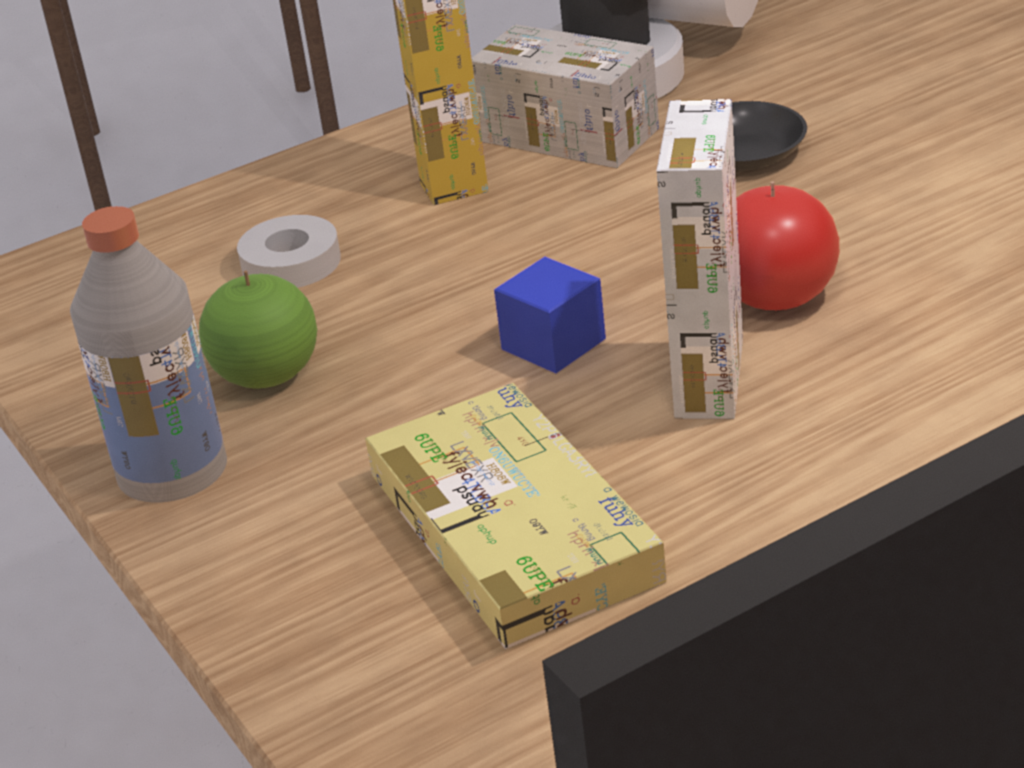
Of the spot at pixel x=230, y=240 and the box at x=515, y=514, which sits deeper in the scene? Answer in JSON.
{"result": "spot at pixel x=230, y=240"}
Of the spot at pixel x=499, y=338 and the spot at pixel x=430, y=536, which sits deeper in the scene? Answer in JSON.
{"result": "spot at pixel x=499, y=338"}
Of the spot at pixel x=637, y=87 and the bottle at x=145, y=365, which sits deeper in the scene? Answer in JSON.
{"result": "spot at pixel x=637, y=87"}
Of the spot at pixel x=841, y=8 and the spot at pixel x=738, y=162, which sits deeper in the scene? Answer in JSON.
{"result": "spot at pixel x=841, y=8"}
